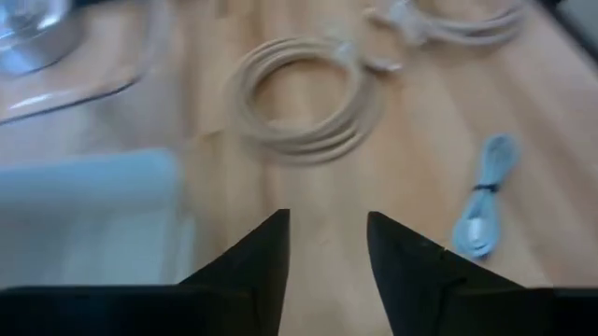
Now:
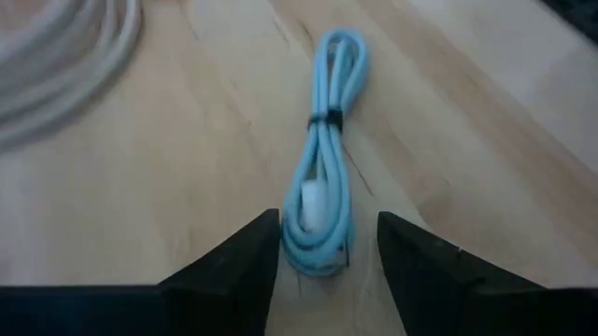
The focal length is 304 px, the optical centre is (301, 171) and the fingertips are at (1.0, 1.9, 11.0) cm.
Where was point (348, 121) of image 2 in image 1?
[497, 192]
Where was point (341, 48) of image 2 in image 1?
[498, 147]
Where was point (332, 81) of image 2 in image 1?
[491, 166]
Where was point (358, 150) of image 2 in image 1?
[500, 209]
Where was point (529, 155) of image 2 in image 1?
out of view
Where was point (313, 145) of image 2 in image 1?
[477, 202]
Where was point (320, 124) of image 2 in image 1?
[483, 191]
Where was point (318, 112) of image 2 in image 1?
[482, 184]
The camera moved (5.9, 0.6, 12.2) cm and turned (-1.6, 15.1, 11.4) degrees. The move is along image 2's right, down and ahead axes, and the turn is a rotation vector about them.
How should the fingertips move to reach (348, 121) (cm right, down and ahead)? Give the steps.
Same point in image 1: (497, 192)
Lens distortion: small
With the camera's turn undone = (497, 192) rotated by (1.6, -15.1, -11.4) degrees = (398, 154)
Disparity in x = 398 - 348 = 50 px
Pixels from centre = 398 - 301 = 97 px
Depth = (focal length * move right - pixels from centre * move ahead) / disparity = (304 * 5.9 - 97 * 12.2) / 50 = (1793.6 - 1183.4) / 50 = 610.2 / 50 = 12.2 cm
Right of the camera = (x - centre x) * depth / focal length = (348 - 301) * 12.2 / 304 = 1.9 cm
Down from the camera = (y - centre y) * depth / focal length = (121 - 171) * 12.2 / 304 = -2.0 cm
Offset = (right, down, depth) - fingertips = (1.9, -2.0, 12.2) - (1.0, 1.9, 11.0) = (0.9, -3.9, 1.2) cm
Would closing now pinch that exact spot? no
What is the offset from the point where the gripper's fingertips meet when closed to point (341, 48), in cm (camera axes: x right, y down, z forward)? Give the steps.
Same point in image 1: (498, 147)
Lens distortion: small
With the camera's turn undone = (498, 147) rotated by (1.6, -15.1, -11.4) degrees = (392, 115)
Disparity in y = 115 - 48 = 67 px
Pixels from centre = 115 - 171 = -56 px
Depth = (focal length * move down - pixels from centre * move ahead) / disparity = (304 * 0.6 - (-56) * 12.2) / 67 = (182.4 - (-683.2)) / 67 = 865.6 / 67 = 12.9 cm
Right of the camera = (x - centre x) * depth / focal length = (341 - 301) * 12.9 / 304 = 1.7 cm
Down from the camera = (y - centre y) * depth / focal length = (48 - 171) * 12.9 / 304 = -5.2 cm
Offset = (right, down, depth) - fingertips = (1.7, -5.2, 12.9) - (1.0, 1.9, 11.0) = (0.7, -7.1, 1.9) cm
Would closing now pinch that exact spot? no
